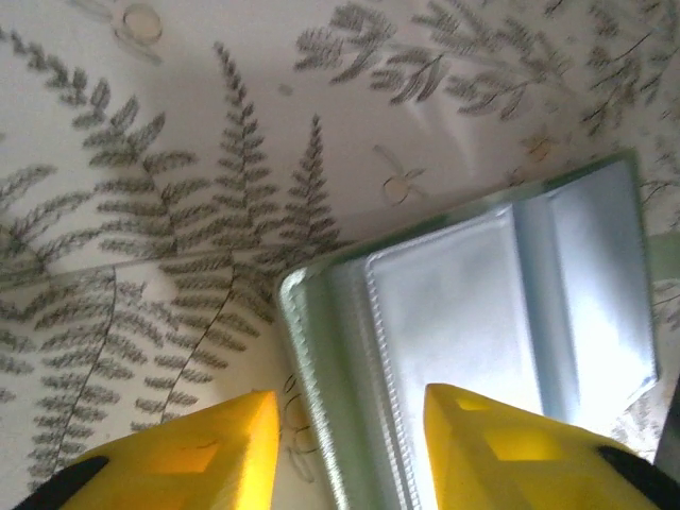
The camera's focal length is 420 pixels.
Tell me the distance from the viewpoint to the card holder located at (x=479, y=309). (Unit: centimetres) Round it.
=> around 13 centimetres
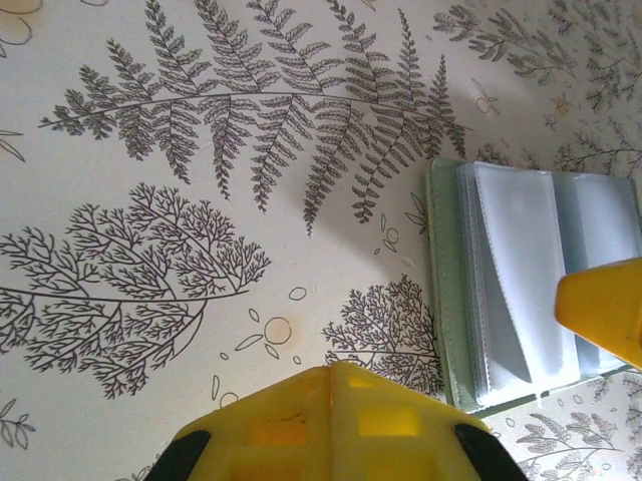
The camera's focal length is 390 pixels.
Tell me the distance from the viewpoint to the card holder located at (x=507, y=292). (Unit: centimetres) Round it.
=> around 16 centimetres
